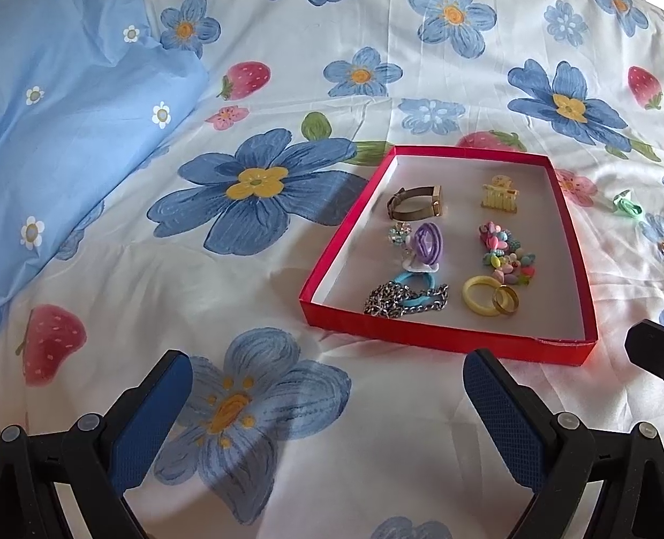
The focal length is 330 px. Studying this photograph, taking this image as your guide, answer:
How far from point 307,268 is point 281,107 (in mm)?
389

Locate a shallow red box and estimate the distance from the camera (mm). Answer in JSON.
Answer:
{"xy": [439, 338], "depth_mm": 199}

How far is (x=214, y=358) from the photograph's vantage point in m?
0.22

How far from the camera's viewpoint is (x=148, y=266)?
0.30 m

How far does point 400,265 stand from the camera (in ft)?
0.93

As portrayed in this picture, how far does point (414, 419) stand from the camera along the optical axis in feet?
0.51

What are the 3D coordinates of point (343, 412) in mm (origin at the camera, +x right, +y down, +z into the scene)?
(6, 76, 163)

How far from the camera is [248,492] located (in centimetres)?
14.6

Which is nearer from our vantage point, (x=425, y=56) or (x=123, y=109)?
(x=123, y=109)

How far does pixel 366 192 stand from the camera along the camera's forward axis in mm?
343

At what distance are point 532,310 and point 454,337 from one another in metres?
0.08

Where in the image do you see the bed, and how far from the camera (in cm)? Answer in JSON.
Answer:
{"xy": [376, 24], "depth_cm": 49.1}

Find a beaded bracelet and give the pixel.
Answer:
(505,252)

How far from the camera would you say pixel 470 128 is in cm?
45.8

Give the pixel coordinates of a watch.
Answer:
(415,204)

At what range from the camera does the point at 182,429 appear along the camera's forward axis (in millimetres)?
186

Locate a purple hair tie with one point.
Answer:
(423,242)

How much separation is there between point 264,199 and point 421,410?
0.981 feet

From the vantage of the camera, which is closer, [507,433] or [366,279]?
[507,433]

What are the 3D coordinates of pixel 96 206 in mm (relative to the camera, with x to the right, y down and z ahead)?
(-365, -94, 409)

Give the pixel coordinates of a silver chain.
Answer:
(389, 300)

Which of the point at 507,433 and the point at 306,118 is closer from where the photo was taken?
the point at 507,433

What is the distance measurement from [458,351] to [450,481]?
87mm
